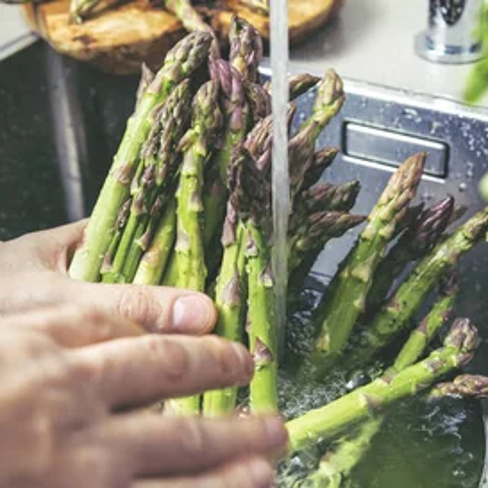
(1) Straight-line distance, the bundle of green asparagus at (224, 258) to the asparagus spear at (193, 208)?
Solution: 2.3 cm
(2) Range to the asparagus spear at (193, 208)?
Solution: 59.6 cm
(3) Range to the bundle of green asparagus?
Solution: 58.9 cm
